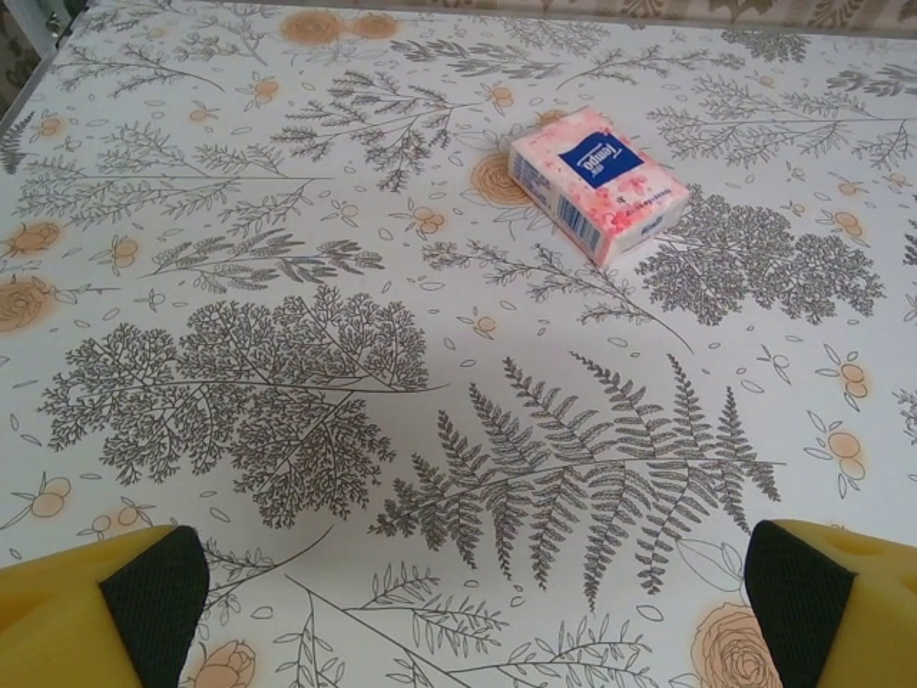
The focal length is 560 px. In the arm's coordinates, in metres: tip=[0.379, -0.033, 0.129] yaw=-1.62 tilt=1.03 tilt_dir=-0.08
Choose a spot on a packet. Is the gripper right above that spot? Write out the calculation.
Packet: pixel (601, 185)
Going straight down, the gripper lands at: (455, 627)
Gap right in the image ≈ 0.065 m
Gap up in the image ≈ 0.180 m
Image right, in the arm's axes = (cos(yaw), sin(yaw)) = (cos(-1.62), sin(-1.62)) = (-0.049, -0.999)
Image up, in the arm's axes = (-sin(yaw), cos(yaw)) = (0.999, -0.049)
Move = gap right × image right + gap up × image up = 0.065 × (-0.049, -0.999) + 0.180 × (0.999, -0.049) = (0.177, -0.074) m
New position = tip + move = (0.379, -0.033) + (0.177, -0.074) = (0.556, -0.107) m
Length of the move = √(0.177² + (-0.074)²) = 0.192 m
Lined up (within 0.02 m)? 0.192 ≥ 0.02, so no
